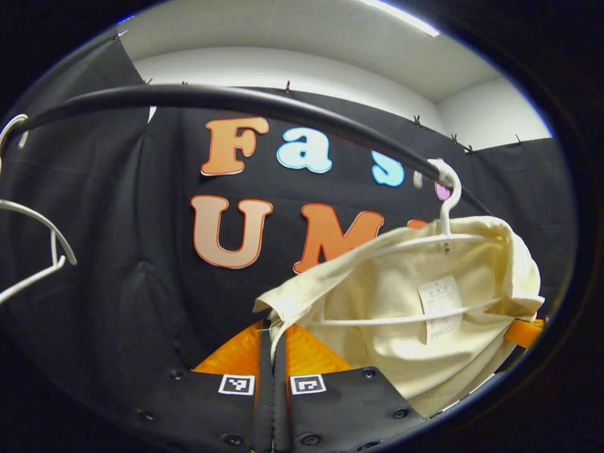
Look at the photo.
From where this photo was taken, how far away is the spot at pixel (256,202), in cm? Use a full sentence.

The depth of the spot at pixel (256,202) is 55.5cm.

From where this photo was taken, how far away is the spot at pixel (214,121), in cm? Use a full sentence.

The depth of the spot at pixel (214,121) is 54.3cm.

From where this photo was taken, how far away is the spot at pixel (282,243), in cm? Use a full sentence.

The depth of the spot at pixel (282,243) is 57.5cm.

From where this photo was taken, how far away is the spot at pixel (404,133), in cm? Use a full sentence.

The depth of the spot at pixel (404,133) is 66.3cm.

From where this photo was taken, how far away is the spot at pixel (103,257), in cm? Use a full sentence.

The depth of the spot at pixel (103,257) is 33.1cm.

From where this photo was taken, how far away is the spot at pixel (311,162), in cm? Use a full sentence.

The depth of the spot at pixel (311,162) is 59.0cm.

